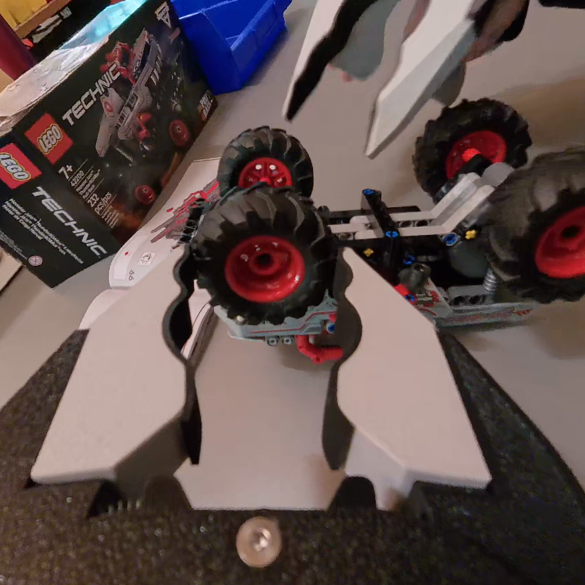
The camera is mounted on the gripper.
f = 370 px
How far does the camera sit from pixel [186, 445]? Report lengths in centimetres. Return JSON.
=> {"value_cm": 7.1}
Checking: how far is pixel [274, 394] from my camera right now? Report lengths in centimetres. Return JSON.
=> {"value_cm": 23.3}
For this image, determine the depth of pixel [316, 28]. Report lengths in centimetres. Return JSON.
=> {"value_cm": 20.3}
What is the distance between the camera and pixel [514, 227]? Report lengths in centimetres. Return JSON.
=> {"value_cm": 14.0}
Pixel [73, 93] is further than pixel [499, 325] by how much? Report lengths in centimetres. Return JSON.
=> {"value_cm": 8.6}
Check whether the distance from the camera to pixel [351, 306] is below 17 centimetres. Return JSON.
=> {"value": true}
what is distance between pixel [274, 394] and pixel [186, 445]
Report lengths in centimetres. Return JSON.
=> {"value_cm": 16.6}
